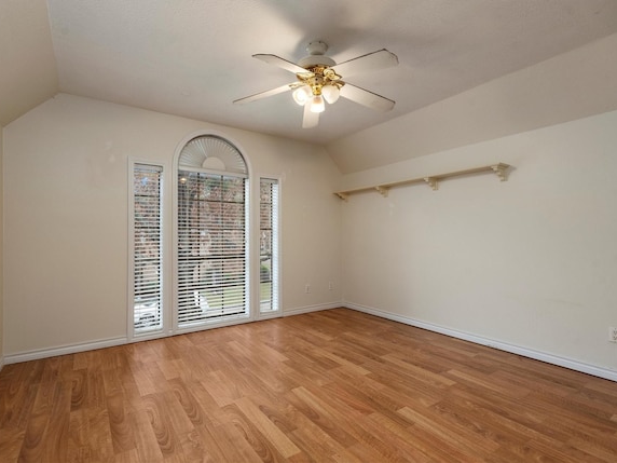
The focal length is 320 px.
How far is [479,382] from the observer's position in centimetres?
265

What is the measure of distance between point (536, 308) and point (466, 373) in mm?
1049

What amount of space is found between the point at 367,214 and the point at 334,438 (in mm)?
3497

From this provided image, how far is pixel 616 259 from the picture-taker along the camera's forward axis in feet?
9.05

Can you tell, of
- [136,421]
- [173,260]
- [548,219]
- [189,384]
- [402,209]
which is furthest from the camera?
[402,209]

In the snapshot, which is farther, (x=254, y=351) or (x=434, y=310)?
(x=434, y=310)

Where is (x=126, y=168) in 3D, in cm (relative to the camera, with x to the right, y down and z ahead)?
(-202, -69, 344)

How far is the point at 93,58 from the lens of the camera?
251 cm

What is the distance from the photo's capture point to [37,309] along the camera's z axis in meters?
2.96

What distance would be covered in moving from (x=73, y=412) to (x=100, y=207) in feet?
6.58

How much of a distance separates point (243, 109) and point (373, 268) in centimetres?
288

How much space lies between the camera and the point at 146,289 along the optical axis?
357 cm

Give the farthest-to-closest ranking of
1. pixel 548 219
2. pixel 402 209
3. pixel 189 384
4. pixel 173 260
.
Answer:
pixel 402 209, pixel 173 260, pixel 548 219, pixel 189 384

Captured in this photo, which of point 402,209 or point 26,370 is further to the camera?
point 402,209

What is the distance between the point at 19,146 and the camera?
2898mm

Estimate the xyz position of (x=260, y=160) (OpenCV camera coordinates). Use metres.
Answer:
(-0.68, -1.00, 4.45)

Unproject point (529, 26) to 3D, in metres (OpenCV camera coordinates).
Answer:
(1.50, -1.40, 2.24)

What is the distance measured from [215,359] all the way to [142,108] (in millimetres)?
2853

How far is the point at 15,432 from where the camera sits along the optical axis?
6.11 feet

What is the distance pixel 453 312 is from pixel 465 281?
1.36ft

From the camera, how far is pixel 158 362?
2940 millimetres

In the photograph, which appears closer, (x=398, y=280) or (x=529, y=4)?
(x=529, y=4)

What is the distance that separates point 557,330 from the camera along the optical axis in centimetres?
306
